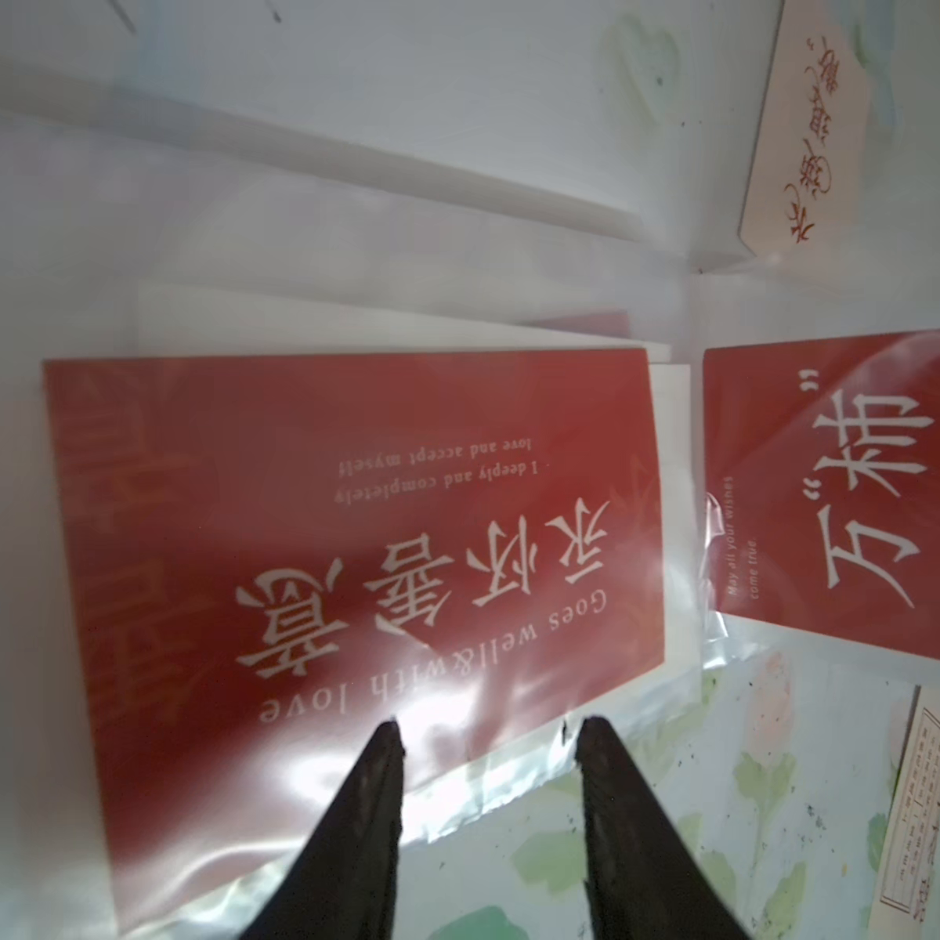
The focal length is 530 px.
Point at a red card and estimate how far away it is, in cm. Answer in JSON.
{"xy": [358, 520], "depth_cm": 11.4}
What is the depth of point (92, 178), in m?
0.100
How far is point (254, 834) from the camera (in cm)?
10.5
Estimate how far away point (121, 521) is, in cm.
9.2
